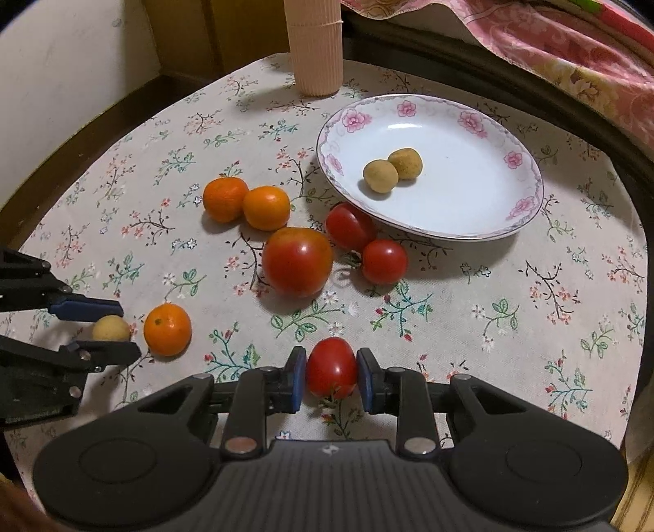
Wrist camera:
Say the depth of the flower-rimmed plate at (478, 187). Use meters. Roughly 0.220 meters.
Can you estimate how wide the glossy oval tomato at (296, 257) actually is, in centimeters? Looks like 4.2 centimeters.
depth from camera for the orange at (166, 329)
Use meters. That's 0.161 meters.
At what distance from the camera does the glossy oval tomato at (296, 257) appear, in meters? I'd estimate 0.165 meters.
